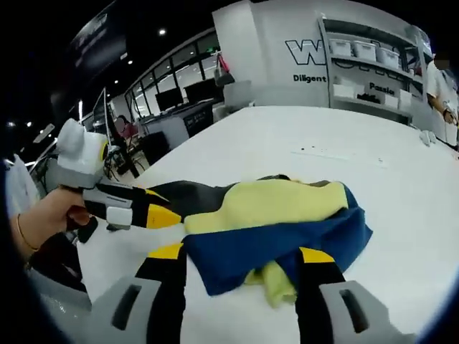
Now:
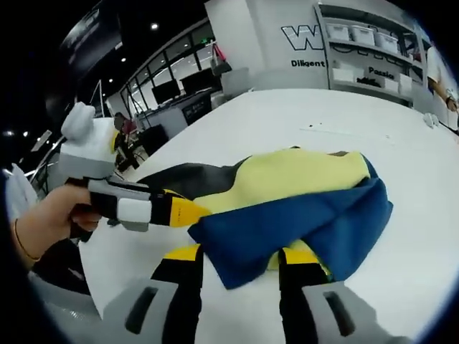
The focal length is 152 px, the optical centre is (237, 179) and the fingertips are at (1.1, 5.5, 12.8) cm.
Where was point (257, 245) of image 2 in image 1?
[237, 263]
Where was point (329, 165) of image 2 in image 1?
[309, 195]
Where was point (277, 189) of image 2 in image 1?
[260, 216]
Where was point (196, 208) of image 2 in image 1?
[183, 223]
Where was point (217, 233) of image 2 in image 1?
[204, 250]
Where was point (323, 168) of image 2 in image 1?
[302, 198]
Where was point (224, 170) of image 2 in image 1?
[216, 190]
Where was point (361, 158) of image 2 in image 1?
[342, 188]
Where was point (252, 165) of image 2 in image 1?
[239, 192]
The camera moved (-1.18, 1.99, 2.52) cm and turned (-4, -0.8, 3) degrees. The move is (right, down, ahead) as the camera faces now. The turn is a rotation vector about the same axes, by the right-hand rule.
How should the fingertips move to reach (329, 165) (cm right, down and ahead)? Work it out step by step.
Same point in image 1: (309, 195)
Lens distortion: too large to triangulate
Estimated depth ≈ 13.7 cm
Right of the camera ≈ 9.6 cm
Down from the camera ≈ -1.5 cm
Offset = (right, down, depth) - fingertips = (9.6, -1.5, 13.7) - (1.1, 5.5, 12.8) = (8.5, -7.0, 0.9) cm
Between the fingers? no
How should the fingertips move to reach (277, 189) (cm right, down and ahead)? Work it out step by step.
Same point in image 1: (260, 216)
Lens distortion: too large to triangulate
Estimated depth ≈ 13.8 cm
Right of the camera = (x - centre x) * depth / focal length = (277 - 237) * 13.8 / 152 = 3.6 cm
Down from the camera = (y - centre y) * depth / focal length = (189 - 179) * 13.8 / 152 = 0.9 cm
Offset = (right, down, depth) - fingertips = (3.6, 0.9, 13.8) - (1.1, 5.5, 12.8) = (2.5, -4.6, 1.0) cm
Between the fingers? no
